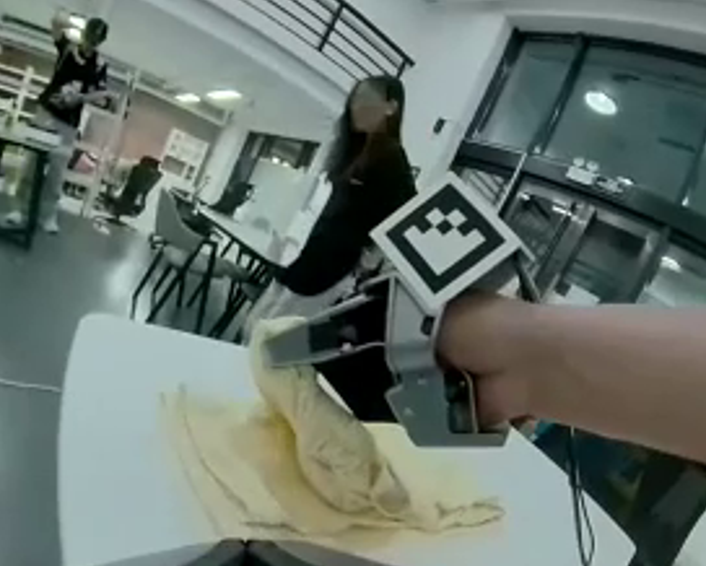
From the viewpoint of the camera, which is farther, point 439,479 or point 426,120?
point 426,120

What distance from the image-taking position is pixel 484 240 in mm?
240

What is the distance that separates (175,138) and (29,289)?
6027 millimetres

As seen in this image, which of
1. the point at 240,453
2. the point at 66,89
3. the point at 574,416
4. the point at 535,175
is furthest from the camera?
the point at 535,175

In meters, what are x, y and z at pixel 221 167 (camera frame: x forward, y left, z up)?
(7.390, 2.460, 2.335)

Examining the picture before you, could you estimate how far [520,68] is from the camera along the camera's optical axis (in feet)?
16.757

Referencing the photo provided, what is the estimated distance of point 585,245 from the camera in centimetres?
393.2

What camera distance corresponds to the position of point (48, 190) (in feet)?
8.368

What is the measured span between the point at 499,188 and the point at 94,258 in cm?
438.1

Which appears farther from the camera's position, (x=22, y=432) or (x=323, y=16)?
(x=323, y=16)

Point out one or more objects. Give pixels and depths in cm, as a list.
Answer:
- pants [325,458]: 30.1 cm

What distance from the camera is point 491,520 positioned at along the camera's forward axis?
52.1cm

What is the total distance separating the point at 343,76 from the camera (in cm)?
496.0

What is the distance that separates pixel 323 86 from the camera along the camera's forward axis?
493.5 centimetres

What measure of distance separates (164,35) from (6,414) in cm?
505.1

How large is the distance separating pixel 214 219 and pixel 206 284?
38.9 cm

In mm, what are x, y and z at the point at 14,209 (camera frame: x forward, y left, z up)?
(2767, 3015, 821)

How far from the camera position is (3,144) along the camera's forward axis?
186.3 centimetres
